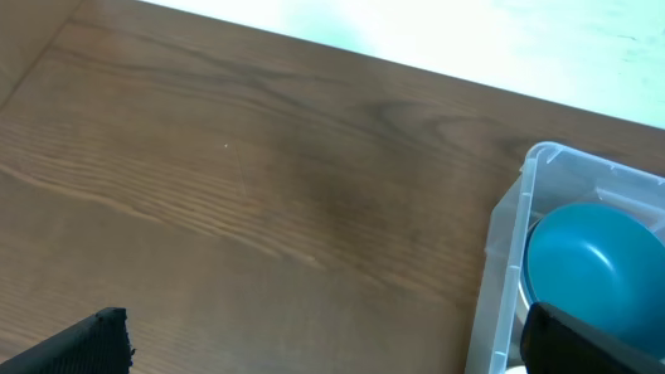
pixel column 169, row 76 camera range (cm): 61.2
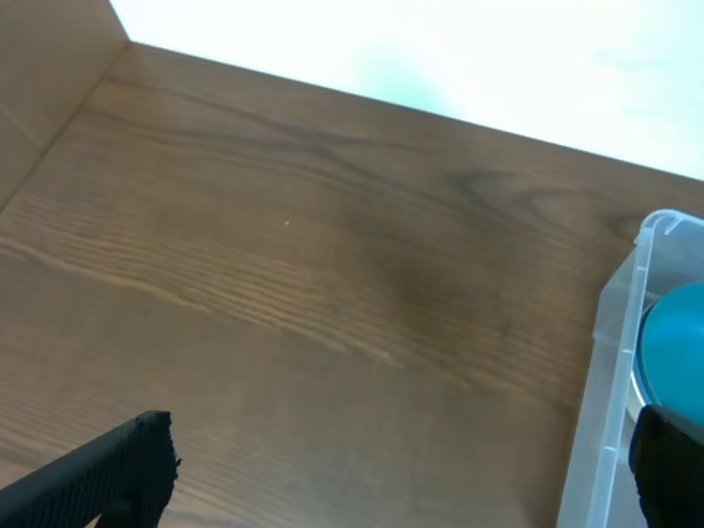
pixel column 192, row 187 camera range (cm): 61.1
